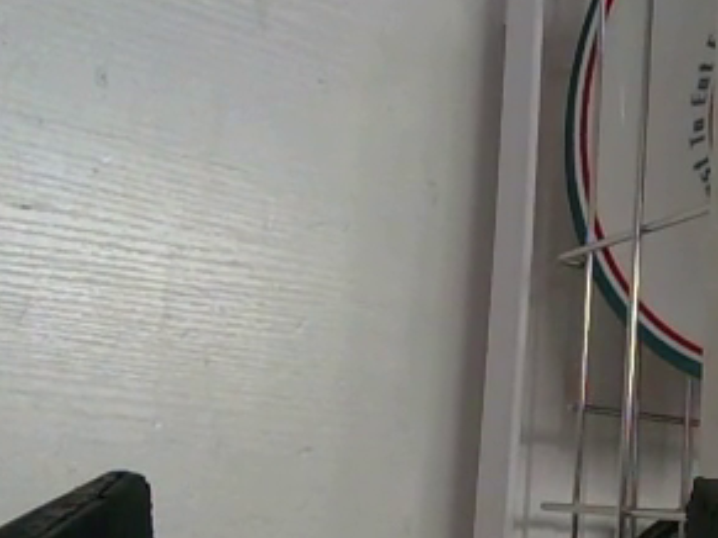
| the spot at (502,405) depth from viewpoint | 35.7 cm |
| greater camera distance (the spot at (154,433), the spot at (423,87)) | The spot at (423,87) |
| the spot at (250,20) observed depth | 36.6 cm |
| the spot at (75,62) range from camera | 33.7 cm |
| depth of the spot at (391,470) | 35.8 cm |
